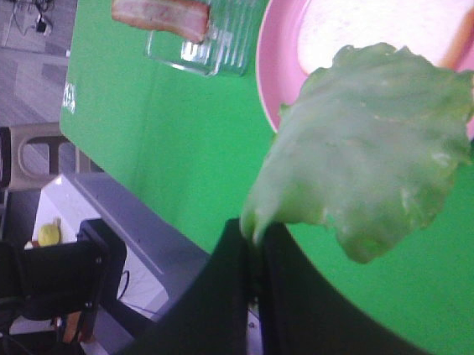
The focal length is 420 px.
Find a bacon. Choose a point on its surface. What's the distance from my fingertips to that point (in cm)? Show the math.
Where the fingertips would meet: pixel (246, 246), depth ≈ 12.0 cm
Bacon: pixel (140, 8), depth ≈ 48.2 cm
Forward = object depth - fingertip depth = 48.2 - 12.0 = 36.2 cm
Right of the fingertips ≈ -12.1 cm
Down from the fingertips ≈ -17.9 cm
Straight-line distance = sqrt(forward^2 + right^2 + down^2) = sqrt(36.2^2 + (-12.1)^2 + (-17.9)^2) = 42.2 cm
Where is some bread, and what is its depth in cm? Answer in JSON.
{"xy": [364, 8], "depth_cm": 32.6}
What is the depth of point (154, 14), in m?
0.484
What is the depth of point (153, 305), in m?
1.013
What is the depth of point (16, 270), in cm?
51.3
